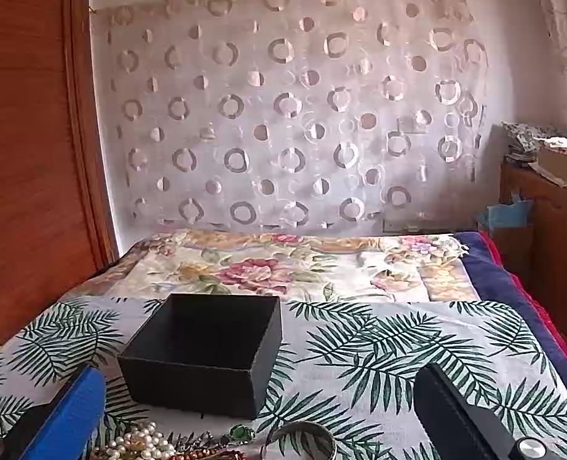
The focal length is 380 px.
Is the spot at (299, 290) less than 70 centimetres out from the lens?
No.
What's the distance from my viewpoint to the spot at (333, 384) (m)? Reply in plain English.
In camera coordinates, the spot at (333, 384) has a depth of 0.336 metres.
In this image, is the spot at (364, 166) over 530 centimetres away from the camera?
No.
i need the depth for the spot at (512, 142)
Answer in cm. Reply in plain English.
The camera is separated from the spot at (512, 142) by 189.0 centimetres.
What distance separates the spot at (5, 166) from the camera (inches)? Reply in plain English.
Looking through the camera, the spot at (5, 166) is about 35.9 inches away.
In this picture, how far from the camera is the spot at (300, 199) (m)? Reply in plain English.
The camera is separated from the spot at (300, 199) by 2.233 metres.
